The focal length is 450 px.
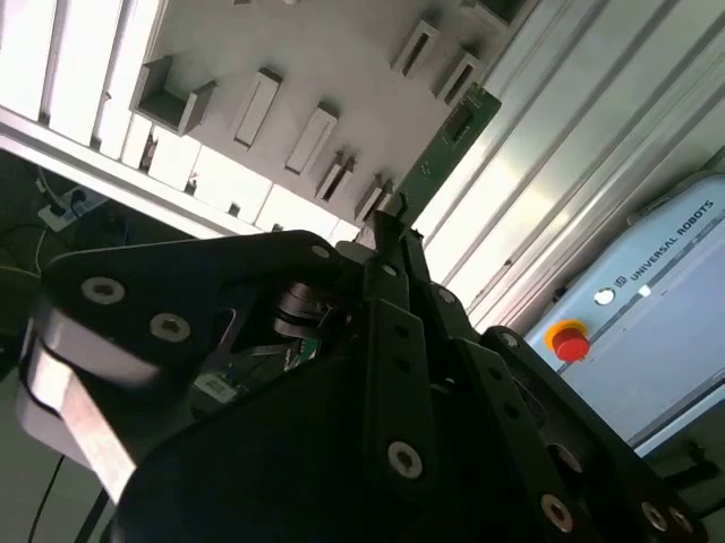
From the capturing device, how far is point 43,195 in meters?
1.258

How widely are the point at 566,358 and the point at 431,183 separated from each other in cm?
29.9

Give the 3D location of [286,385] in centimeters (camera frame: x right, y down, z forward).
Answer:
(-1.3, 1.9, 7.5)

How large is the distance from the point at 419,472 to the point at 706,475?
7.578ft

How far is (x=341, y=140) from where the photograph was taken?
34.3 centimetres

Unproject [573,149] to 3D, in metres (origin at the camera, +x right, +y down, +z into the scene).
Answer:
(0.169, -0.094, 0.353)

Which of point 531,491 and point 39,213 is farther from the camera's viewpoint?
point 39,213

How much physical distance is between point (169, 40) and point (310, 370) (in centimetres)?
31.5

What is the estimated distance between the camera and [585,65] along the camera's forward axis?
1.046ft

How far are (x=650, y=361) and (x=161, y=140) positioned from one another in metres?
0.483

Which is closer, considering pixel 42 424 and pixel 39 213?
pixel 42 424

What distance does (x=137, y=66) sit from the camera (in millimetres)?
324

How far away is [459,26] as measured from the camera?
300 mm

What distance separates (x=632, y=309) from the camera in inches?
15.41

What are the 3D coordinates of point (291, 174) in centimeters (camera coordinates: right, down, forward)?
(-5.4, -7.3, 34.8)

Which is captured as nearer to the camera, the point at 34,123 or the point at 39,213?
the point at 34,123

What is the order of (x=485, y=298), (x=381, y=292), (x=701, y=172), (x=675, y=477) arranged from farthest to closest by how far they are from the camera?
1. (x=675, y=477)
2. (x=485, y=298)
3. (x=701, y=172)
4. (x=381, y=292)

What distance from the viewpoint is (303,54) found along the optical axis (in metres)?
0.311

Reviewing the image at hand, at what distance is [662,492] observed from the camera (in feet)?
0.284

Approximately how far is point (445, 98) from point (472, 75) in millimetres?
23

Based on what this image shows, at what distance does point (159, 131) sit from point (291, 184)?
114mm

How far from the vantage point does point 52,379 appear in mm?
72

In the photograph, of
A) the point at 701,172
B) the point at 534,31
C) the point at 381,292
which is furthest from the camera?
the point at 701,172
